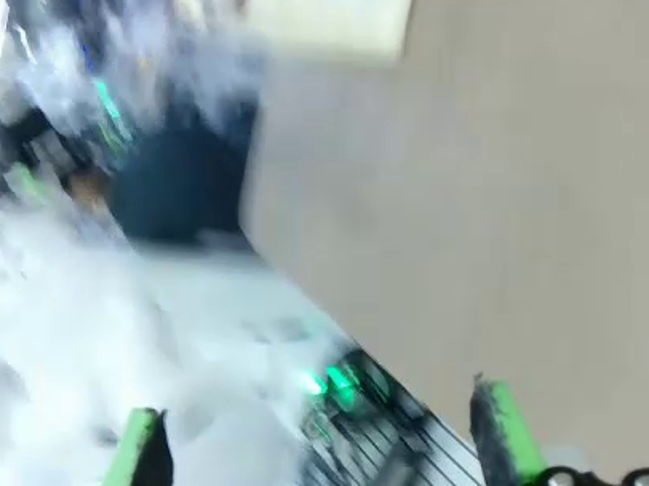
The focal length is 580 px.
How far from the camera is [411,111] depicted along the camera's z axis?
2.117 feet

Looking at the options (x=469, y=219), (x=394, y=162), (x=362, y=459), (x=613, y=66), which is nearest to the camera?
(x=613, y=66)

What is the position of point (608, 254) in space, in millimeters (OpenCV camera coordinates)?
(218, 9, 405)

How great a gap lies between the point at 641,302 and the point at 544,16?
26.9cm

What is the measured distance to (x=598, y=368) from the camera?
0.404m

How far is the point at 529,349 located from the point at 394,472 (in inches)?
15.89

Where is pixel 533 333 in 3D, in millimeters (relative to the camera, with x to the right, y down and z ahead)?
(180, 78, 469)

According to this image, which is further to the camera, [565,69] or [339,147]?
[339,147]

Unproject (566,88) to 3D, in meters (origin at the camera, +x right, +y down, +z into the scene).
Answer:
(0.206, -0.132, 0.447)

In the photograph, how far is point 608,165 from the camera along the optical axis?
16.08 inches

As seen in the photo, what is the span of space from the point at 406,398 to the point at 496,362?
1.190 feet

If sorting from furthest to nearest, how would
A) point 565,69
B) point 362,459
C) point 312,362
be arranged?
point 312,362 → point 362,459 → point 565,69

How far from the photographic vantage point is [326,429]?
910mm

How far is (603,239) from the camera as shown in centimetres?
41.1

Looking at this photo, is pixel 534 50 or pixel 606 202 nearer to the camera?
pixel 606 202

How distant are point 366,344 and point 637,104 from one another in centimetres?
42.8

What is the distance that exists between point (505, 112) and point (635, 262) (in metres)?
0.198

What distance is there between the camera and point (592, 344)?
0.412 m

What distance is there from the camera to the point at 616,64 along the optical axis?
0.400m

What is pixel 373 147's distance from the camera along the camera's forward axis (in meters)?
0.711

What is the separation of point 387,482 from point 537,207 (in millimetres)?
506

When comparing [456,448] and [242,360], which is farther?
[242,360]

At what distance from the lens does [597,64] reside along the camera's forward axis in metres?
0.418
